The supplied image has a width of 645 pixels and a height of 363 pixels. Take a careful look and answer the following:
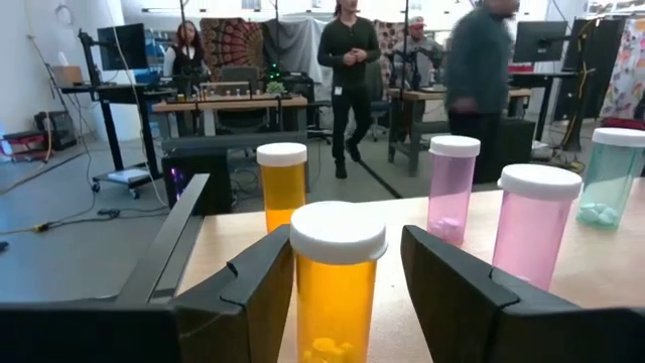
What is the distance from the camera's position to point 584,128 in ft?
12.43

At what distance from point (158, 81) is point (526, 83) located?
137.92 inches

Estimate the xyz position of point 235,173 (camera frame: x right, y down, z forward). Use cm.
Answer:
(-75.3, -8.6, 275.4)

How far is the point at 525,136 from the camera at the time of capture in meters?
2.90

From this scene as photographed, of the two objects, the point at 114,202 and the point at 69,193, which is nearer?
the point at 114,202

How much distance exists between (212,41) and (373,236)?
3.88m

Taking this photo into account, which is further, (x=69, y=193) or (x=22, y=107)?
(x=22, y=107)

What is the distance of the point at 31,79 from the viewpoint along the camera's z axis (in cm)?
340.7

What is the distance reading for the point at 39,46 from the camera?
3.41m

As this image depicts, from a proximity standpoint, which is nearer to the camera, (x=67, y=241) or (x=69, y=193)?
(x=67, y=241)

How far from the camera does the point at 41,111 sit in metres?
3.54

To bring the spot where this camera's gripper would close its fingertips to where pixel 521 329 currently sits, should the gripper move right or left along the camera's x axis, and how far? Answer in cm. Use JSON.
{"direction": "right", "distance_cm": 2.2}

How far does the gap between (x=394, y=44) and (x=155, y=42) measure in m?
2.65

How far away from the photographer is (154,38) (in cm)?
354.9

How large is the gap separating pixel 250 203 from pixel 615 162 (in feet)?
8.16

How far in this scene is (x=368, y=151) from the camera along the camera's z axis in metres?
4.20

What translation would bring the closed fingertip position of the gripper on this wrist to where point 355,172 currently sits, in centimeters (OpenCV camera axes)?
(30.7, -13.5, 328.4)

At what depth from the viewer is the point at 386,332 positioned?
0.13m

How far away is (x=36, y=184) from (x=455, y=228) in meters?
4.32

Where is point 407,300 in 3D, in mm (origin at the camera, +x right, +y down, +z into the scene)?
(37, 52, 144)

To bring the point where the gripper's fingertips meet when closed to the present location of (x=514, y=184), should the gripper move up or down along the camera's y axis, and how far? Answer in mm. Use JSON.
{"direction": "up", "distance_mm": 19}

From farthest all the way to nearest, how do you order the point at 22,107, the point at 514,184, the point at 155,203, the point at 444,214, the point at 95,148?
the point at 95,148 → the point at 22,107 → the point at 155,203 → the point at 444,214 → the point at 514,184

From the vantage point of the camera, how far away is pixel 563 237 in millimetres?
196

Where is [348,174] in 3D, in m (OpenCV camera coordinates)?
(0.239, -0.093, 3.326)

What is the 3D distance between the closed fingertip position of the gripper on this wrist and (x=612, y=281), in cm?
13.8

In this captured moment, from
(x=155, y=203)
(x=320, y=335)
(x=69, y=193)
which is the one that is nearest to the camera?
(x=320, y=335)

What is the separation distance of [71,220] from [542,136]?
463.5 cm
